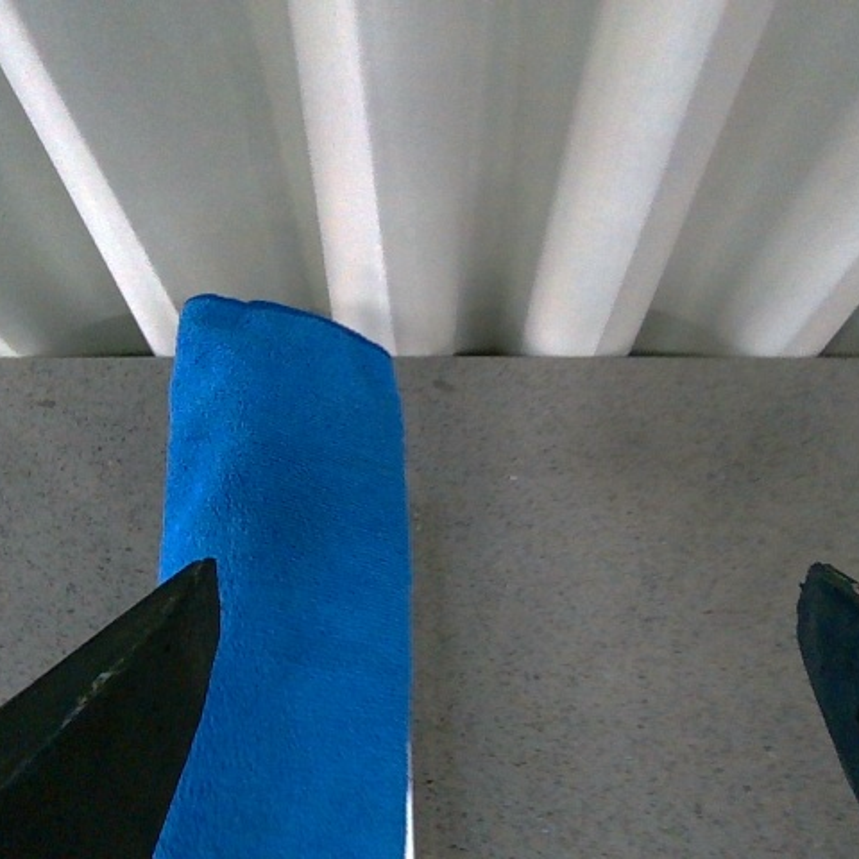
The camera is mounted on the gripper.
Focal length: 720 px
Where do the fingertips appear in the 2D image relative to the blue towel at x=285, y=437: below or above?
below
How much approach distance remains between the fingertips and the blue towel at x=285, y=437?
21.1cm
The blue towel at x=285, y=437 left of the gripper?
yes
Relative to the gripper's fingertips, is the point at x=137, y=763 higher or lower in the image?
lower
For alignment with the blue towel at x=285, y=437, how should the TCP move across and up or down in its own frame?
7.9cm to the left, 9.5cm down
